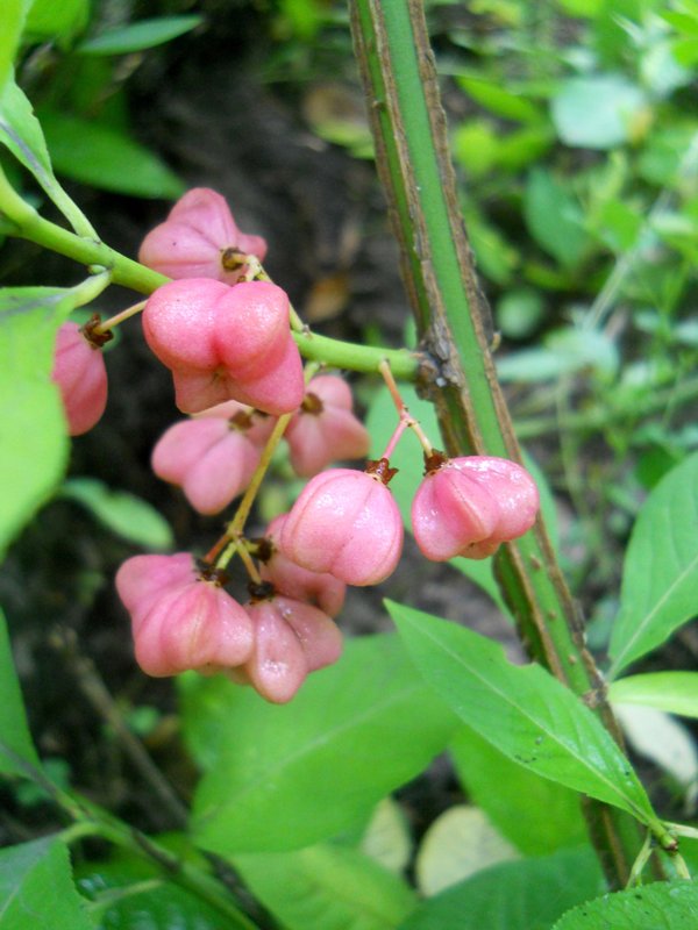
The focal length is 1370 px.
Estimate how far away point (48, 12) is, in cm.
12.3
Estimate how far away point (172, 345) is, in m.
0.102
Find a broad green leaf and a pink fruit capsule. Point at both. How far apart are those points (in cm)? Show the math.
Broad green leaf: at (311, 749), depth ≈ 14.7 cm
Pink fruit capsule: at (226, 344), depth ≈ 10.1 cm
Gap across the image ≈ 4.0 cm
Depth gap = 14.7 − 10.1 = 4.6 cm
Distance = √(gap across the image² + depth gap²) = √(4.0² + 4.6²) = 6.1 cm
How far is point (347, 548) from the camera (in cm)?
10.7
